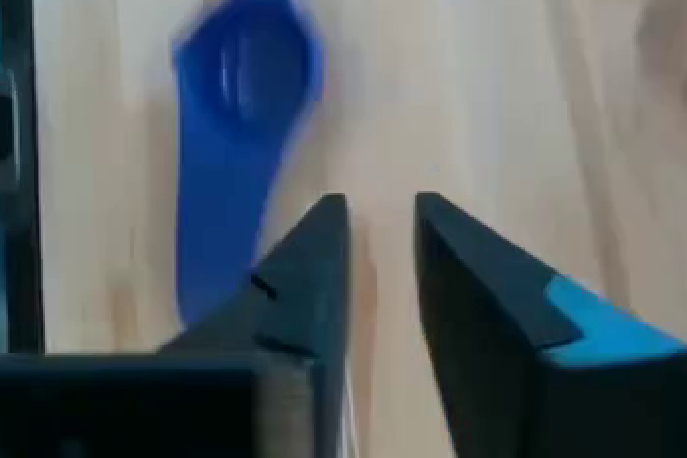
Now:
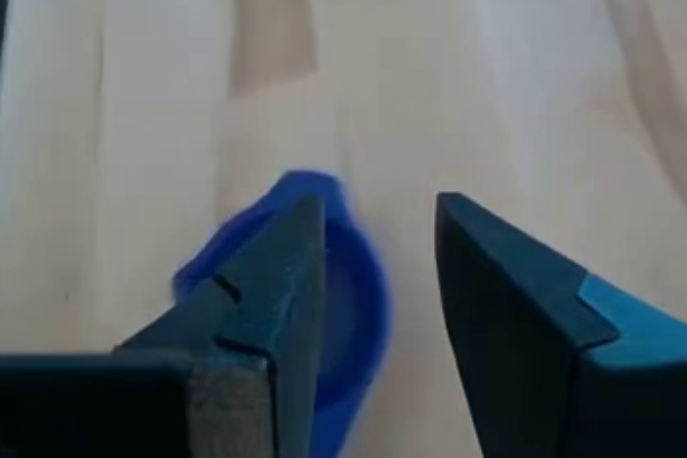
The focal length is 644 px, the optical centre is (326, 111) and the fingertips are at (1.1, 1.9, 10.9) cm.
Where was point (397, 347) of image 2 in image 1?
[332, 91]
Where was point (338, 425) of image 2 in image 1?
[282, 135]
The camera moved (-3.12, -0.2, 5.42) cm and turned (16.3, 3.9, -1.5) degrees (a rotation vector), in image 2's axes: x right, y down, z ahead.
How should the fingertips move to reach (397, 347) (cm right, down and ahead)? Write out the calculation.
In image 1: (332, 91)
Lens distortion: small
Without the rotation = (332, 91) rotated by (-16.3, -3.9, 1.5) degrees = (285, 278)
Shift in x = 285 - 397 = -112 px
Pixels from centre = 285 - 326 = -41 px
Depth = (focal length * move right - pixels from centre * move ahead) / shift = (644 * (-3.12) - (-41) * 5.42) / (-112) = (-2009.28 - (-222.22)) / (-112) = -1787.06 / (-112) = 16.0 cm
Right of the camera = (x - centre x) * depth / focal length = (397 - 326) * 16.0 / 644 = 1.8 cm
Down from the camera = (y - centre y) * depth / focal length = (347 - 111) * 16.0 / 644 = 5.9 cm
From the fingertips = (right, down, depth) - fingertips = (1.8, 5.9, 16.0) - (1.1, 1.9, 10.9) = (0.7, 4.0, 5.1) cm
Is that point where the fingertips would close? no
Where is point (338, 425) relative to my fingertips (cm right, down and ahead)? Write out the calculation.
In image 1: (282, 135)
Lens distortion: small
Without the rotation = (282, 135) rotated by (-16.3, -3.9, 1.5) degrees = (231, 325)
Shift in x = 231 - 338 = -107 px
Pixels from centre = 231 - 326 = -95 px
Depth = (focal length * move right - pixels from centre * move ahead) / shift = (644 * (-3.12) - (-95) * 5.42) / (-107) = (-2009.28 - (-514.9)) / (-107) = -1494.38 / (-107) = 14.0 cm
Right of the camera = (x - centre x) * depth / focal length = (338 - 326) * 14.0 / 644 = 0.3 cm
Down from the camera = (y - centre y) * depth / focal length = (425 - 111) * 14.0 / 644 = 6.8 cm
From the fingertips = (right, down, depth) - fingertips = (0.3, 6.8, 14.0) - (1.1, 1.9, 10.9) = (-0.8, 4.9, 3.1) cm
Is that point where the fingertips would close? no
